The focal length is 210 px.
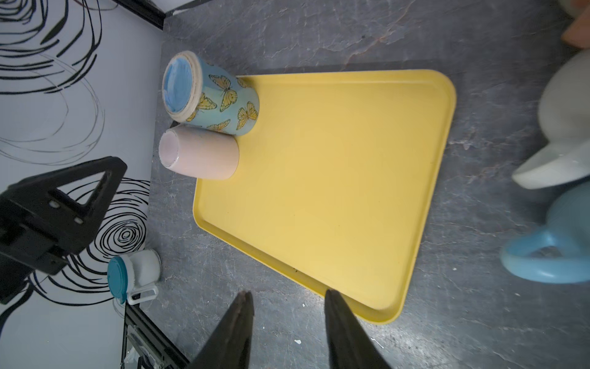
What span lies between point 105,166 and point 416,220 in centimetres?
32.9

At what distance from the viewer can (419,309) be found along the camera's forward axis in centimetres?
22.7

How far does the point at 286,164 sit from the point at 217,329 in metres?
0.257

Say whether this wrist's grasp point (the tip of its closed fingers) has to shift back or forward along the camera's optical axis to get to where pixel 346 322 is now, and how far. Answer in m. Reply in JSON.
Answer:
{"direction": "back", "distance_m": 0.023}

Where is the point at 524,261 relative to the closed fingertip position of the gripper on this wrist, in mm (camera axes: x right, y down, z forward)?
(149, -5, 35)

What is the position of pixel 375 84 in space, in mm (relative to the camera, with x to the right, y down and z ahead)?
(104, -111, 247)

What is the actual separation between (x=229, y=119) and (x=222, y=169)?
0.083 meters

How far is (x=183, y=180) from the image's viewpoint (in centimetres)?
45.8

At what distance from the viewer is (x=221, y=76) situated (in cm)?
27.6

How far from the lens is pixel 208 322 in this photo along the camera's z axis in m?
0.412

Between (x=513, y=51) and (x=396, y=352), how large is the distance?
311 millimetres

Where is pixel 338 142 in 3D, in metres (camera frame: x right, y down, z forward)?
(0.065, -0.050, 0.272)

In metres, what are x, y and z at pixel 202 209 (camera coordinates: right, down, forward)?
(-0.176, 0.050, 0.419)

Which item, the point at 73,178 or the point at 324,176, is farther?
the point at 324,176

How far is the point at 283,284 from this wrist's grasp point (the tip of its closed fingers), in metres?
0.245

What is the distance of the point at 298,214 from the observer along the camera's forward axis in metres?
0.304

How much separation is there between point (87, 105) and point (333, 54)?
547mm

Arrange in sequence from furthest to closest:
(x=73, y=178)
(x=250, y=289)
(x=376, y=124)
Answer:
(x=250, y=289), (x=376, y=124), (x=73, y=178)

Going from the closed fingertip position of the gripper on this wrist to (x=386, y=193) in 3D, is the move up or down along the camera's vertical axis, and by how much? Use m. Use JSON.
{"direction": "up", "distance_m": 0.040}

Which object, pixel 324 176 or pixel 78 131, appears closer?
pixel 324 176

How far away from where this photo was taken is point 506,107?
0.191 metres

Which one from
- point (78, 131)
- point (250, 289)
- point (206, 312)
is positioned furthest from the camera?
point (78, 131)

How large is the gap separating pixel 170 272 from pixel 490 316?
55.8cm

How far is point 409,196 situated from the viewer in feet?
0.751

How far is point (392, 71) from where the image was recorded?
228 millimetres

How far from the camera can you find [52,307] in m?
0.476
